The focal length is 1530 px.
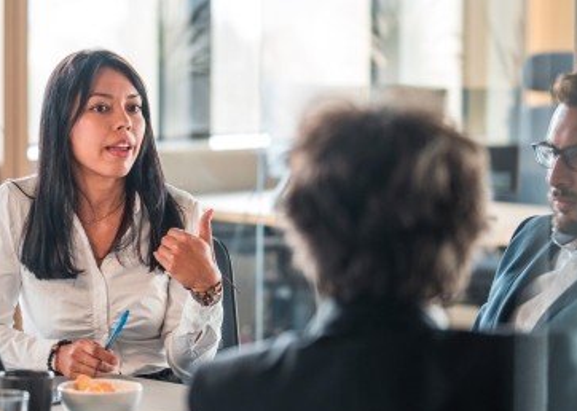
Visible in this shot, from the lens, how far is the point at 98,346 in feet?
8.30

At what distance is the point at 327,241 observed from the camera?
1.58 metres

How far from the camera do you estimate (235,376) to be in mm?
1481

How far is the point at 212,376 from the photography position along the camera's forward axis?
58.6 inches

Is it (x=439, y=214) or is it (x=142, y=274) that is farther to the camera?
(x=142, y=274)

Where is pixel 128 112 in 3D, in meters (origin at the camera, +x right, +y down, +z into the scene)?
(-0.32, -0.18, 3.01)

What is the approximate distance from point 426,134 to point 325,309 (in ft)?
0.68

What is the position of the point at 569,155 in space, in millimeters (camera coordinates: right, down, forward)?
(297, -53, 1644)

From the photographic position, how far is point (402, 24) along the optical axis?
228cm

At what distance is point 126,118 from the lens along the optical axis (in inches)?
118

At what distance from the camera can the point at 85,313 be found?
2.88 meters

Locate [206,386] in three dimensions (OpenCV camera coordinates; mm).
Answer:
(-80, 176, 1490)

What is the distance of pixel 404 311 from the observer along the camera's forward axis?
5.03ft

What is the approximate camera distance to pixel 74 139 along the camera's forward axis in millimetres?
2985

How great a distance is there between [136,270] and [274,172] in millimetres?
865

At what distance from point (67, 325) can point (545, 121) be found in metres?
1.41

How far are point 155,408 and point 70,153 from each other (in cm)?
82

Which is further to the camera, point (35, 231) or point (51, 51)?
point (51, 51)

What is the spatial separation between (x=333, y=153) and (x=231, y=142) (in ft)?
9.11

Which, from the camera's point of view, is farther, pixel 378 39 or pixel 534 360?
pixel 378 39

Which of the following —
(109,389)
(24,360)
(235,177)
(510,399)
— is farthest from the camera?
(235,177)

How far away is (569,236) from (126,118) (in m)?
1.48

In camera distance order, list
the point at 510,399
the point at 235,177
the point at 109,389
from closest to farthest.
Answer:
the point at 510,399 → the point at 109,389 → the point at 235,177
